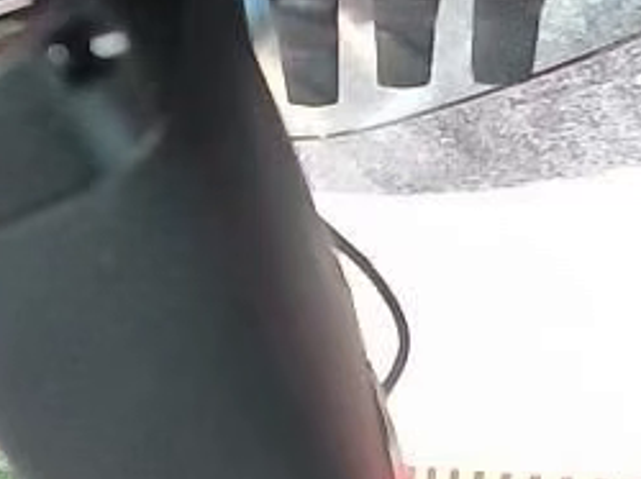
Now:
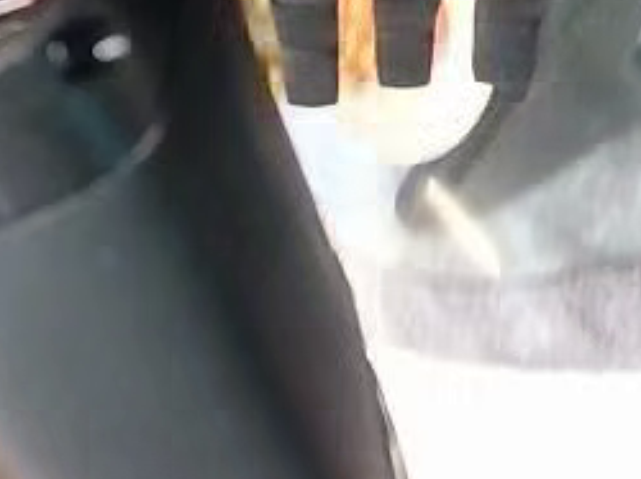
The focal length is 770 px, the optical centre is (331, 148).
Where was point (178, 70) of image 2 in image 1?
on the gripper
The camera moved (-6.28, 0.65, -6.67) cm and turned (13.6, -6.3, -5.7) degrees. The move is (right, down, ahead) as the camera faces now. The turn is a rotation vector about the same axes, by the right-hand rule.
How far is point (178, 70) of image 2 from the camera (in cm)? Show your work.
Match in image 1: it moves with the camera, so can't triangulate
Depth ≈ 6.9 cm
